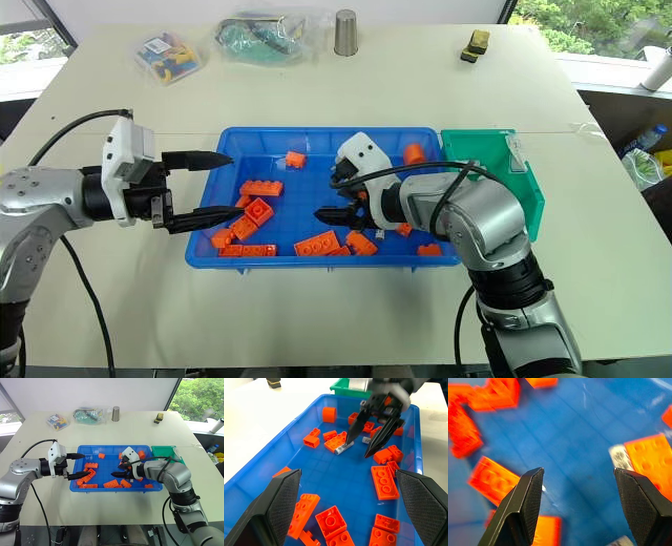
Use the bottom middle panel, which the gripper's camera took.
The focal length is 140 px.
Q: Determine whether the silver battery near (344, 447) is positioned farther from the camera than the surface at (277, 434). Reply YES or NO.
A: YES
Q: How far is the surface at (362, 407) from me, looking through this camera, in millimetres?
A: Maybe 254 millimetres.
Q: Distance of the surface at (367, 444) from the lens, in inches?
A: Approximately 11.5 inches.
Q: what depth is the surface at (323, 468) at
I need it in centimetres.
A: The surface at (323, 468) sits about 25.6 centimetres away.
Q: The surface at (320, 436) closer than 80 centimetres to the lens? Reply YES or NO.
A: YES
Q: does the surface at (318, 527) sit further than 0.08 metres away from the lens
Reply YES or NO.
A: YES
